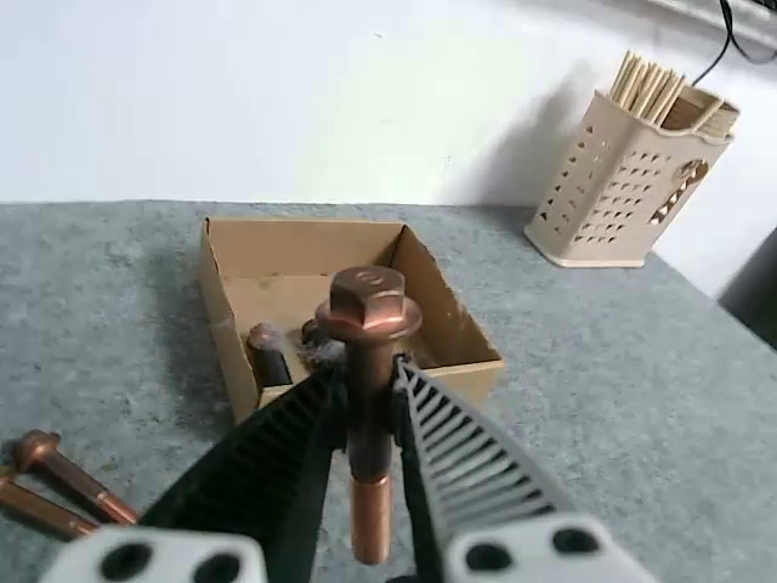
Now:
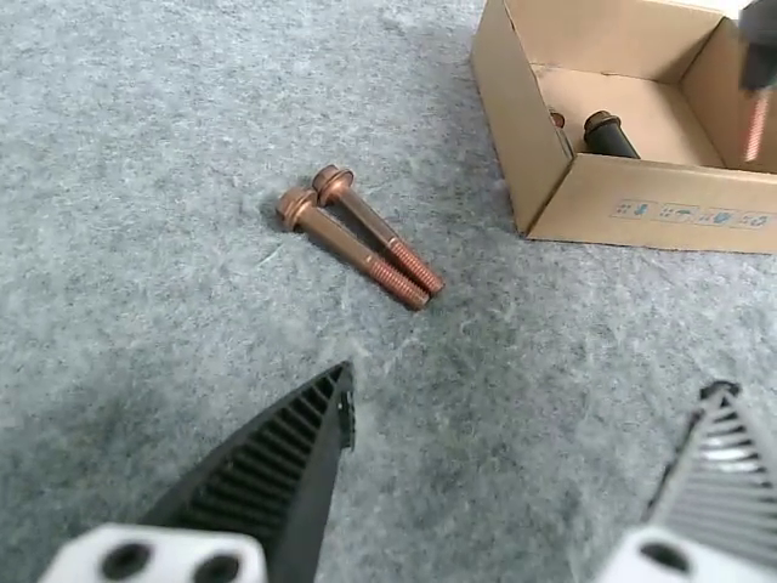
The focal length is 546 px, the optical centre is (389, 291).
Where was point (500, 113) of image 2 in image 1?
[219, 336]
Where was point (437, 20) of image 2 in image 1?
[167, 245]
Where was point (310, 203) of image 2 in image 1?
[6, 479]
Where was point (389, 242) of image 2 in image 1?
[96, 498]
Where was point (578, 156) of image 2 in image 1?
[263, 391]
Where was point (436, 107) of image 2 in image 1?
[162, 335]
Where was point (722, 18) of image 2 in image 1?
[403, 226]
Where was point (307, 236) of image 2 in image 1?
[4, 512]
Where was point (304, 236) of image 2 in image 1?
[2, 512]
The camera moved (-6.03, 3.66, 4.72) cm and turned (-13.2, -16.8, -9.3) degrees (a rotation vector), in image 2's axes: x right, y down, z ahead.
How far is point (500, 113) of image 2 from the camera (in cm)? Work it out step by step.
In image 1: (219, 336)
Lens distortion: small
With the camera's turn undone = (219, 336) rotated by (13.2, 16.8, 9.3) degrees = (389, 196)
Parallax in x = 389 − 500 = -111 px
Pixels from centre = 389 − 389 = 0 px
Depth = (focal length × move right − pixels from centre × move ahead) ÷ parallax = (546 × (-6.03) − 0 × 4.72) ÷ (-111) = (-3292.38 − 0) ÷ (-111) = -3292.38 ÷ (-111) = 29.7 cm
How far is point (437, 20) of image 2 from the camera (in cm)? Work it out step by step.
In image 1: (167, 245)
Lens distortion: small
With the camera's turn undone = (167, 245) rotated by (13.2, 16.8, 9.3) degrees = (352, 98)
Parallax in x = 352 − 437 = -85 px
Pixels from centre = 352 − 389 = -37 px
Depth = (focal length × move right − pixels from centre × move ahead) ÷ parallax = (546 × (-6.03) − (-37) × 4.72) ÷ (-85) = (-3292.38 − (-174.64)) ÷ (-85) = -3117.74 ÷ (-85) = 36.7 cm
